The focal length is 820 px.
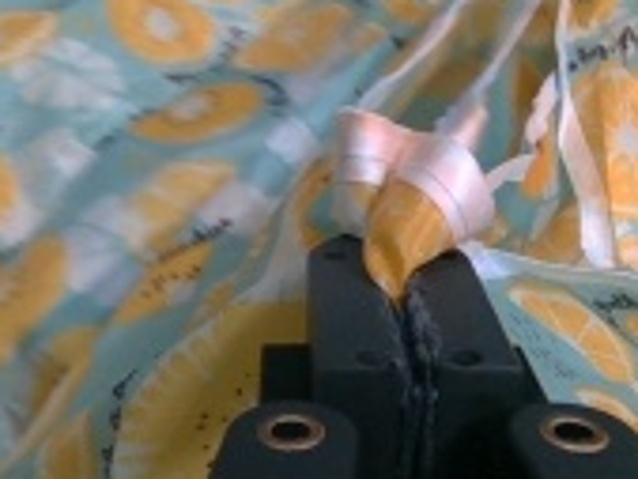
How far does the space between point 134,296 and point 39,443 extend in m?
0.055

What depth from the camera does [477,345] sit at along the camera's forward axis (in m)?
0.085

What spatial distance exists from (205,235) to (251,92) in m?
0.075

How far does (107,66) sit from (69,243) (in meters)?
0.088

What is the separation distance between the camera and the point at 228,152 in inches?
12.05

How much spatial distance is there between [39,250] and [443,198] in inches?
7.96

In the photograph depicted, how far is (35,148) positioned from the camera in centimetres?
30.2

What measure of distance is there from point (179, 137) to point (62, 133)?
0.044 meters

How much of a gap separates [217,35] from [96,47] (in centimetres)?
5.0

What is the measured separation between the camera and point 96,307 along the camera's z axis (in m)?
0.266

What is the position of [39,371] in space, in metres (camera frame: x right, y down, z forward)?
(-0.087, 0.041, 0.255)

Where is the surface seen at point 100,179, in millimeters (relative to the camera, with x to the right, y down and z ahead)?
(-79, -22, 294)

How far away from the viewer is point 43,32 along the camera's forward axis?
0.340 m

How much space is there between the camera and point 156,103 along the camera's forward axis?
0.321 meters

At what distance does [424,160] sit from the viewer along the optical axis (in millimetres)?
113

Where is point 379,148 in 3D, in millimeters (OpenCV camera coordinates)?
(9, -13, 117)

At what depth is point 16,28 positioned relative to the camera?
1.127ft

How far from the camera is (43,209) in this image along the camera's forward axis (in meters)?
0.288
